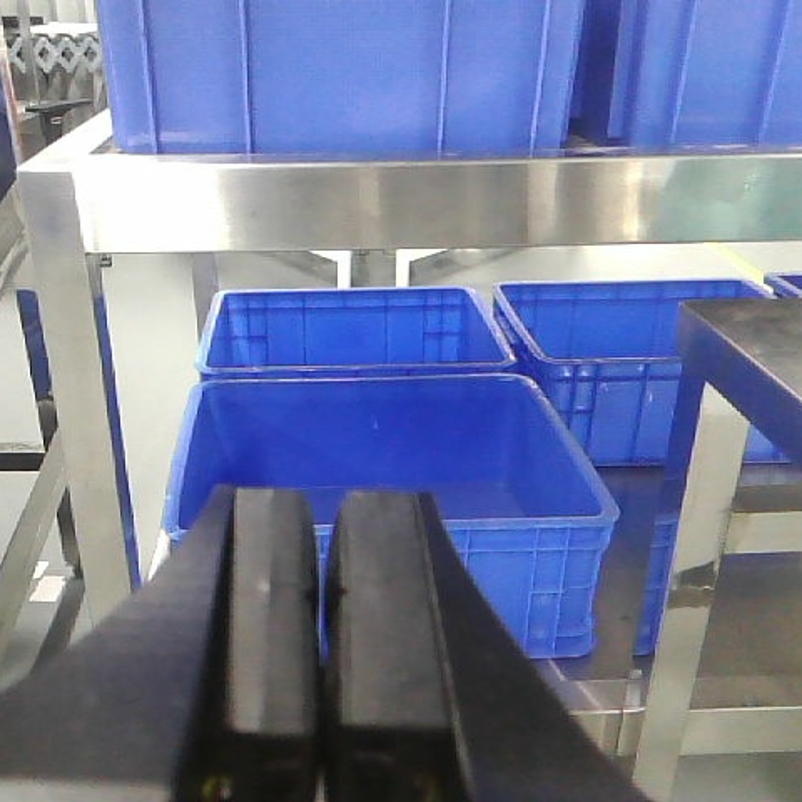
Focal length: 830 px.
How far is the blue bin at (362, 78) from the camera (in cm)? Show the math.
Physical size ≈ 32.0 cm
Edges: (107, 78), (572, 78)
Apparent size = 572 - 107 = 465 px
Distance from the camera = focal length * physical size / apparent size = 830 * 32.0 / 465 = 57.1 cm
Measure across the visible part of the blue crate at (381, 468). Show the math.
Physical size ≈ 46.8 cm
Edges: (187, 405), (608, 543)
Apparent size = sqrt((608 - 187)^2 + (543 - 405)^2) = 443 px
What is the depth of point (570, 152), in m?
0.565
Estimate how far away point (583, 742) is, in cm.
6.8
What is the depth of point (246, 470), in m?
1.053
